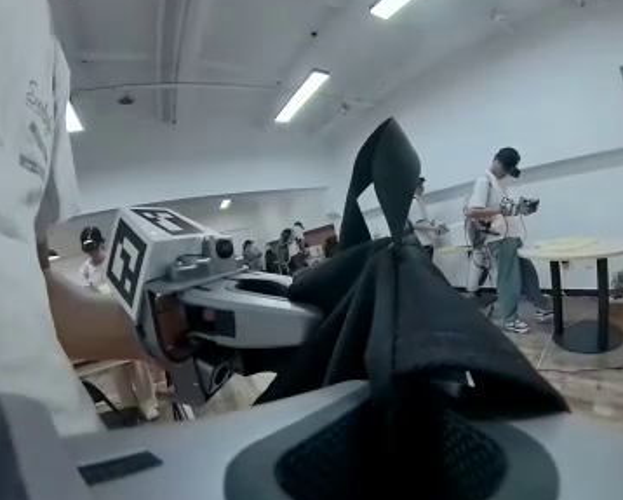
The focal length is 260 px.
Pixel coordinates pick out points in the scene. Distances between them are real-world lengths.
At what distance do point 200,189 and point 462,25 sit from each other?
433.3 centimetres

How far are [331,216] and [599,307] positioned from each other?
15.014 ft

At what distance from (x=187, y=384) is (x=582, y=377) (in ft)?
6.074

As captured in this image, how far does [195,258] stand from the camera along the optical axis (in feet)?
0.718

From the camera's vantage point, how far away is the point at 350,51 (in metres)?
2.794

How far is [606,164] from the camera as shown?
1.333 m

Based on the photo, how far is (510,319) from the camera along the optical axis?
5.751 feet

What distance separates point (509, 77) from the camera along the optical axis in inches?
77.91

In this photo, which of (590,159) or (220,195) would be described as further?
(220,195)

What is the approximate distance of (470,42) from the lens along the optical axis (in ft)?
7.383

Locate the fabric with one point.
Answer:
(388,319)

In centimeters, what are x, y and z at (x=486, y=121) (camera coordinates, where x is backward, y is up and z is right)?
(-233.8, 151.5, 186.7)

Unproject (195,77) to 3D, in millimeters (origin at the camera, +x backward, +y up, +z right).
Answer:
(-3250, 2212, -1660)

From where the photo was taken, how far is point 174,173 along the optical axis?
4296 mm

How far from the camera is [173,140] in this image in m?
4.242

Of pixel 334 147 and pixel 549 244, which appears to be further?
pixel 334 147

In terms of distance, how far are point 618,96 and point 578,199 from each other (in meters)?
1.098
